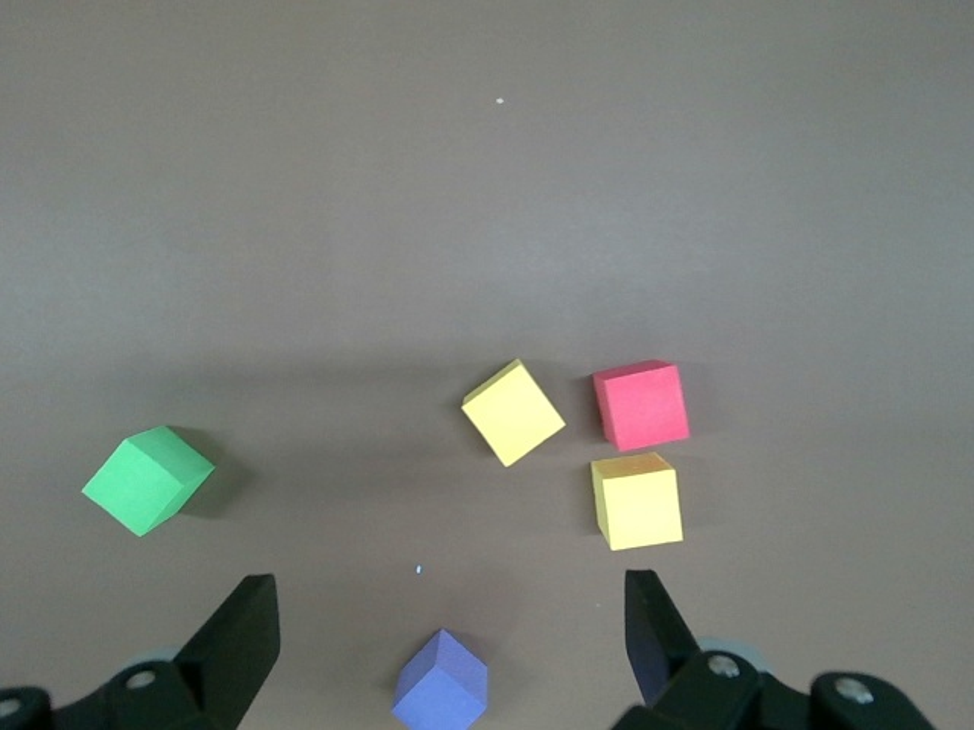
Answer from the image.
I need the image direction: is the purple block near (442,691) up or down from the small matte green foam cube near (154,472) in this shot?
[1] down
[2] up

[1]

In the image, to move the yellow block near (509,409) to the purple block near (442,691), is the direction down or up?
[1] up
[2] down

[2]

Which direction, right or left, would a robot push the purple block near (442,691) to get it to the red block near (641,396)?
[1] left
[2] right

[2]

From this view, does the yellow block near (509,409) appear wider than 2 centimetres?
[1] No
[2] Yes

[2]

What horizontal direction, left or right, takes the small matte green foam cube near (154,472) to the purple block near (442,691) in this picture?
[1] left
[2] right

[2]

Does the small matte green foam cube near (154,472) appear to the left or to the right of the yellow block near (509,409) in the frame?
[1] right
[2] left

[2]

